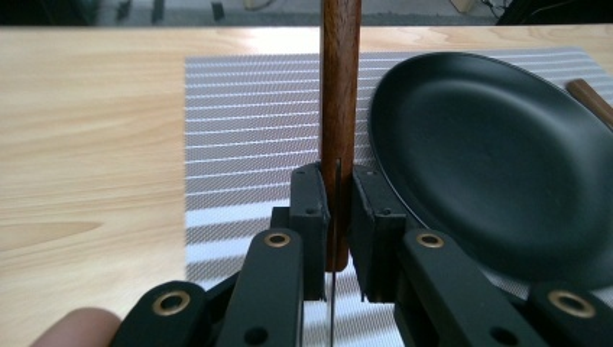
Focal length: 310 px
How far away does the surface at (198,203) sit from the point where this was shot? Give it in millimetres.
204
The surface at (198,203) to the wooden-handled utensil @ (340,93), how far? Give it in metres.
0.144
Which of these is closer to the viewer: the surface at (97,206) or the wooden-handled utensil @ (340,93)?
wooden-handled utensil @ (340,93)
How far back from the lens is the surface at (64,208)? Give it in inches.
7.5
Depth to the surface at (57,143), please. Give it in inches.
8.4
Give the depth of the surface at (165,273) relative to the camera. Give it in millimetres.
179
